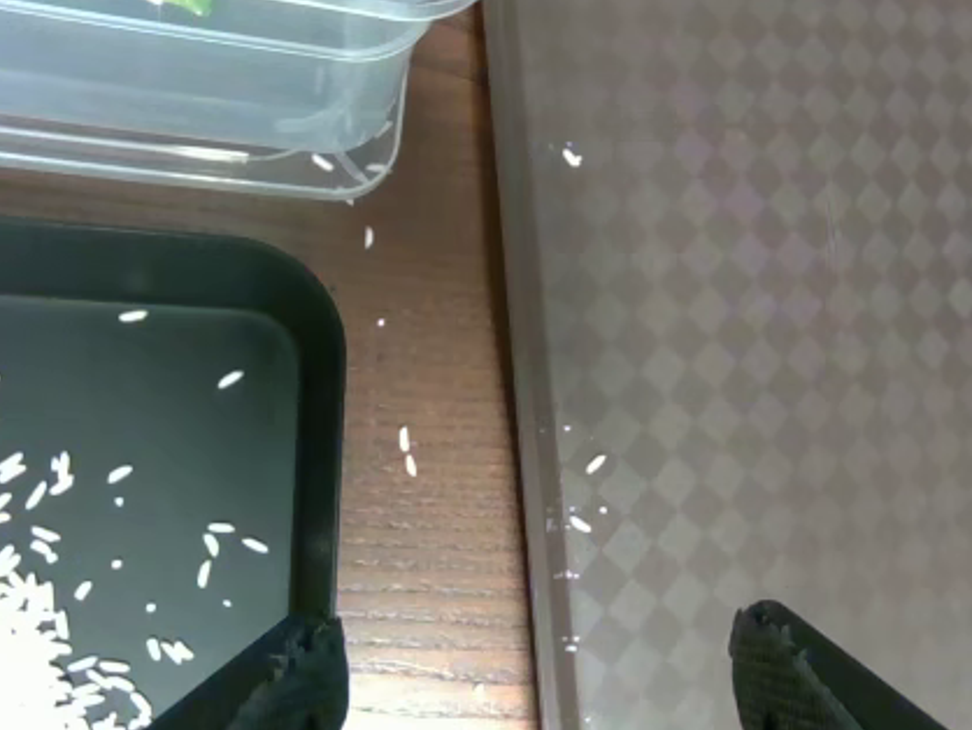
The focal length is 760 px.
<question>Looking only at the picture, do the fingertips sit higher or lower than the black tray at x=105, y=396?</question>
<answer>In the picture, the fingertips appear lower than the black tray at x=105, y=396.</answer>
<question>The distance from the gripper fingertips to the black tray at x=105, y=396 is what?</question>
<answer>0.148 meters, roughly.</answer>
